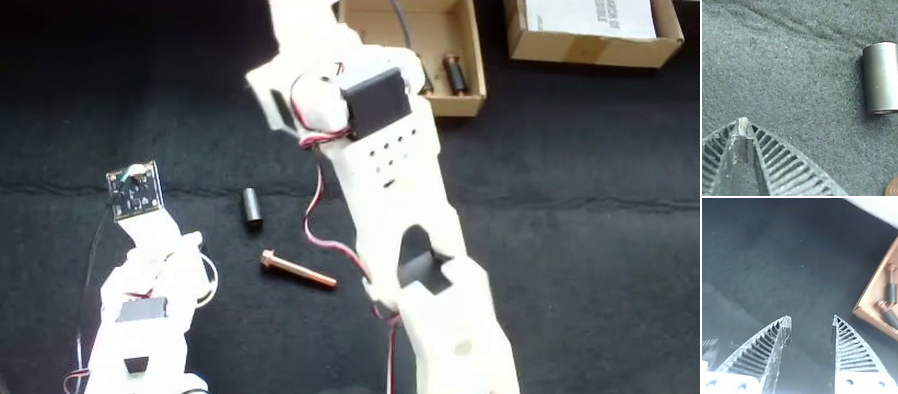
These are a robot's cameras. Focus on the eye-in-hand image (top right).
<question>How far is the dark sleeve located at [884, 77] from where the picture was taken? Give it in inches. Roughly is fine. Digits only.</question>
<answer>5</answer>
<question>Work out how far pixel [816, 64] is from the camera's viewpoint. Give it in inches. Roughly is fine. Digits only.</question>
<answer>6</answer>
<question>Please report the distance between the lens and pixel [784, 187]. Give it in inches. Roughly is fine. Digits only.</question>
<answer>3</answer>
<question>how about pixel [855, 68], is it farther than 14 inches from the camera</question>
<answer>no</answer>
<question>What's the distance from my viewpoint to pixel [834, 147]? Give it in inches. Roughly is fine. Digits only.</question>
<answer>6</answer>
